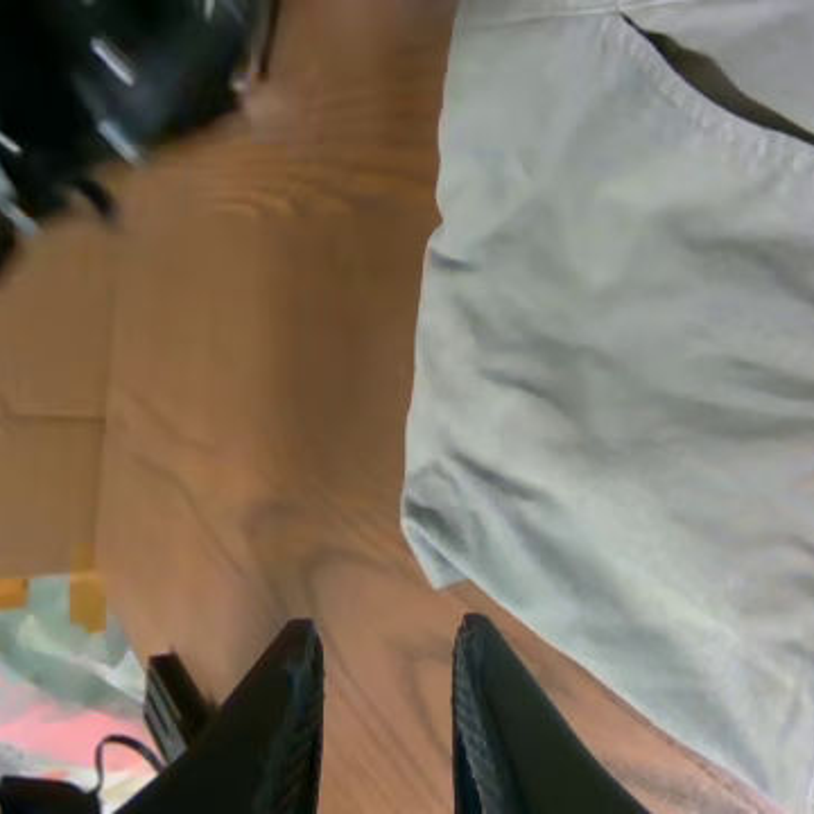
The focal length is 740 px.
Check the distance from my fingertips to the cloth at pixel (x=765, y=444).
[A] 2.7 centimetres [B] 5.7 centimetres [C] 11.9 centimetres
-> C
